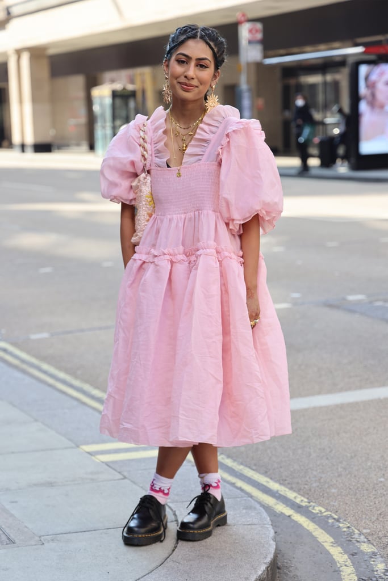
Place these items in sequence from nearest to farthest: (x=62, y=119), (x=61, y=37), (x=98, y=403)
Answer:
(x=98, y=403) < (x=61, y=37) < (x=62, y=119)

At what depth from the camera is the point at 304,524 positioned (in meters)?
3.97

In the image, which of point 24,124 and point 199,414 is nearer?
point 199,414

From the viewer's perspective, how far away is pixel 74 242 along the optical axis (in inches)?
516

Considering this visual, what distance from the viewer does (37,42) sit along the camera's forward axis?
41.4m

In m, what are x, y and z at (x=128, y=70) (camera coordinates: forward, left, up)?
(41.16, 2.88, 9.69)

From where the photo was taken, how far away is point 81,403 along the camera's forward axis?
5672mm

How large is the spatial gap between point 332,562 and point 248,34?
22667 millimetres

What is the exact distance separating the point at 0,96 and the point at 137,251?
2202 inches

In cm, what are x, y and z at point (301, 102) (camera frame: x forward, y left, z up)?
(2547, -294, 512)

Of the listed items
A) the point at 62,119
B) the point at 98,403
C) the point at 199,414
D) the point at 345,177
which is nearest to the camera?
the point at 199,414

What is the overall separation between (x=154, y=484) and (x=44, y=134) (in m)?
41.8

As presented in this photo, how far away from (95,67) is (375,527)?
4185 cm

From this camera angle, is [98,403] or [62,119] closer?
[98,403]

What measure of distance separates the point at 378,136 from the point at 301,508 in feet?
72.5

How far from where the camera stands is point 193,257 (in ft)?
11.1

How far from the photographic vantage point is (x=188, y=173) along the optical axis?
11.4 ft

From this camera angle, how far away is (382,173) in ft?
78.2

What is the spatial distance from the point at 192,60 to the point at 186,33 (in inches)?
4.2

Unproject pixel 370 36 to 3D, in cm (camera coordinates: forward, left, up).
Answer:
(2822, -533, 769)

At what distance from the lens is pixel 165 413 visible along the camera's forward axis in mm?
3359

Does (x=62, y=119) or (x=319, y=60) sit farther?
(x=62, y=119)

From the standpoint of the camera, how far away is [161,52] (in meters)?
38.0
